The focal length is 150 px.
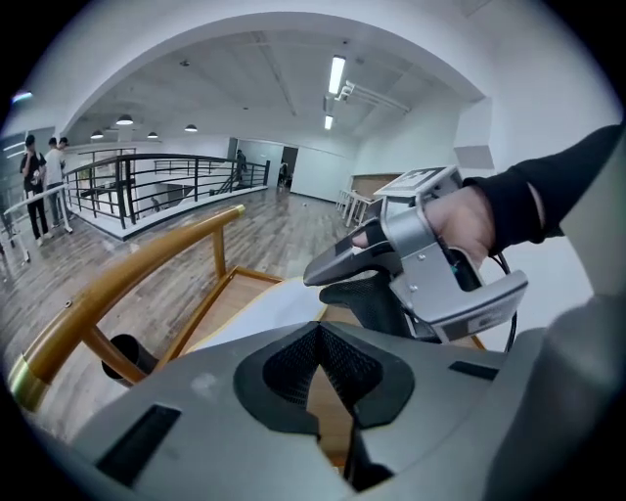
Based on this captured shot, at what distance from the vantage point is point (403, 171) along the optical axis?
2176 mm

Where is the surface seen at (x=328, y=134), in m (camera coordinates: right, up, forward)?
(0.446, 4.440, 4.816)

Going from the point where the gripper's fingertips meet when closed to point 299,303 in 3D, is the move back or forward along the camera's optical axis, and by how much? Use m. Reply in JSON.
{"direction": "forward", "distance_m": 0.142}

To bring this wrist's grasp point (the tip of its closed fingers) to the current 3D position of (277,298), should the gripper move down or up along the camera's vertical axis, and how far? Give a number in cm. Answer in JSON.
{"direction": "down", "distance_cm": 3.0}

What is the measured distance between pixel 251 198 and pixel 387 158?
3735 mm

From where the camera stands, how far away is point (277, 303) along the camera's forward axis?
9.38 inches

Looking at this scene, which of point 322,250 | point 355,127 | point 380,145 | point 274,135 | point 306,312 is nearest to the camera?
point 306,312

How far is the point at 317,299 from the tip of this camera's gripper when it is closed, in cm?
16.9

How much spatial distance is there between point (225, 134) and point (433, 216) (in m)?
7.424

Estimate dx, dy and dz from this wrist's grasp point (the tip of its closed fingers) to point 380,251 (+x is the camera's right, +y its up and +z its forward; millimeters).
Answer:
(48, 52, 13)

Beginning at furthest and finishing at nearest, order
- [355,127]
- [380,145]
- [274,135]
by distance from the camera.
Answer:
1. [274,135]
2. [355,127]
3. [380,145]

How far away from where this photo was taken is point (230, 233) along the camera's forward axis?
187.6 cm

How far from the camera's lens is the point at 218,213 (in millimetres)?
226

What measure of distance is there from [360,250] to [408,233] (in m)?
0.045

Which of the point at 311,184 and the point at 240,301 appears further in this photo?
the point at 311,184

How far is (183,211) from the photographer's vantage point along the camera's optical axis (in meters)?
2.077

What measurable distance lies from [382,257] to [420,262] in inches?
1.54

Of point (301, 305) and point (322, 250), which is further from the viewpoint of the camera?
point (322, 250)

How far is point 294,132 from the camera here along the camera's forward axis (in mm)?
4753

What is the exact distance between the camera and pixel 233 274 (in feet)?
0.954

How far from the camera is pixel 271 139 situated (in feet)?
15.828

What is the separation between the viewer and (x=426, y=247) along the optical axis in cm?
8.7

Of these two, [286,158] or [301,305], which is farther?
[286,158]

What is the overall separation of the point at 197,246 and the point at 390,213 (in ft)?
6.304

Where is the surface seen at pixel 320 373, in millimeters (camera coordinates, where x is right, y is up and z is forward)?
(5, -170, 171)

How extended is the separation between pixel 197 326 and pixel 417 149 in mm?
2959

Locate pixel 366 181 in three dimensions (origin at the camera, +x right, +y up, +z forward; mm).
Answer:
(1548, 2156, 4249)
